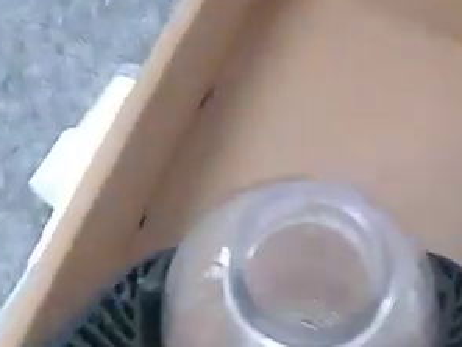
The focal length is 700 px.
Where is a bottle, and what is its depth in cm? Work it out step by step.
Pixel: (298, 314)
Edges: (164, 321), (434, 321)
Size in the image = 434 - 164 = 270 px
Physical size: about 4.3 cm
Distance = focal length * physical size / size in the image = 700 * 4.3 / 270 = 11.1 cm
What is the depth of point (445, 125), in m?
0.219
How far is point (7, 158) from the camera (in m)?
0.197
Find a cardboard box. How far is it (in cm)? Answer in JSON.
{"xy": [369, 35], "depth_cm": 22.7}
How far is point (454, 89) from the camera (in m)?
0.224
